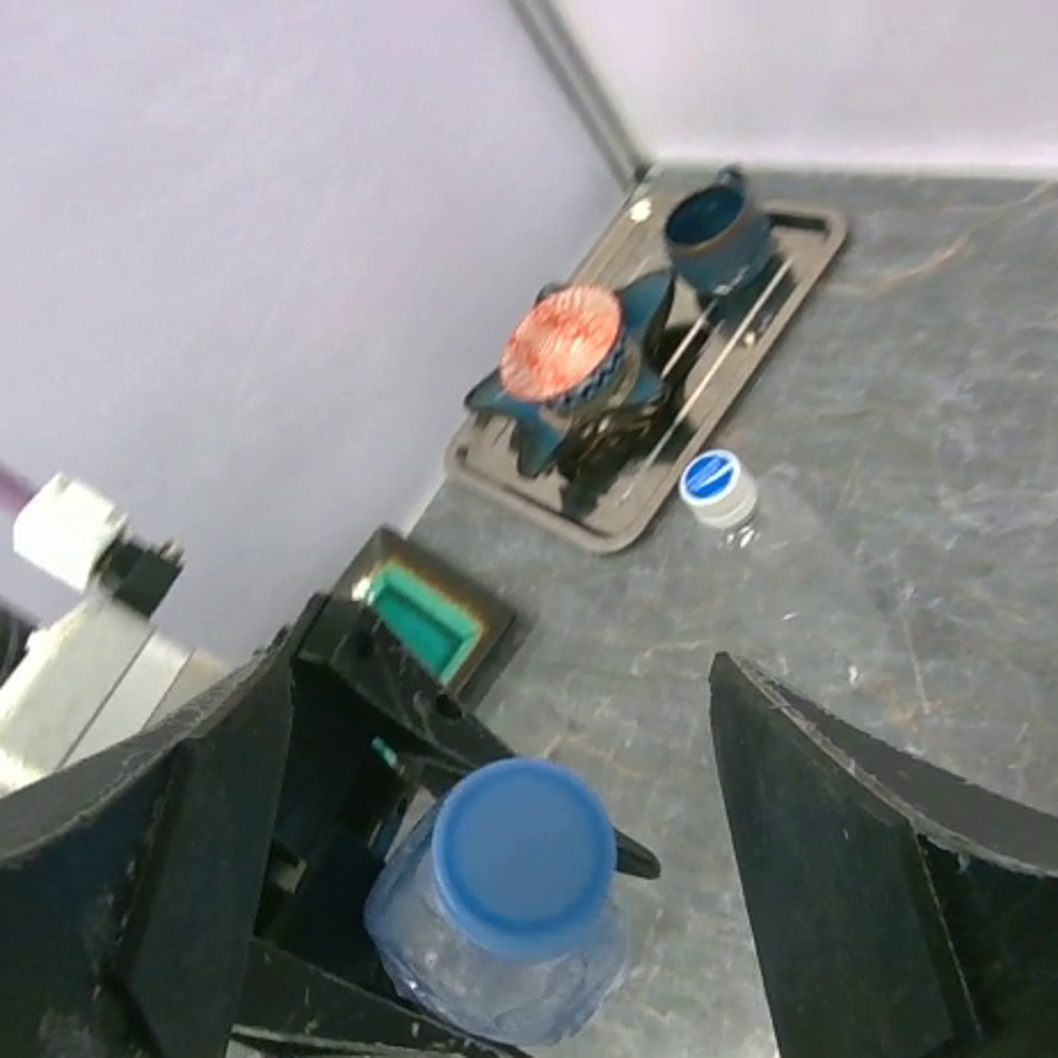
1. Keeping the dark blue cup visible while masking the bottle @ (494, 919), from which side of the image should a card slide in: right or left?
left
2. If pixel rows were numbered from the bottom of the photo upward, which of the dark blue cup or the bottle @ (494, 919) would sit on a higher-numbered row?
the dark blue cup
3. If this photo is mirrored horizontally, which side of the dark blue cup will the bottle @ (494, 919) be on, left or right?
right
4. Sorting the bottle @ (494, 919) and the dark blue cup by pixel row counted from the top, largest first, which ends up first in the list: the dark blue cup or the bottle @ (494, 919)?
the bottle
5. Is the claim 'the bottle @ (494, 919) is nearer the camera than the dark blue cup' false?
no
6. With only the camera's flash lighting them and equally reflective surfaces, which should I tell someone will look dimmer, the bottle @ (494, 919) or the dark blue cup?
the dark blue cup
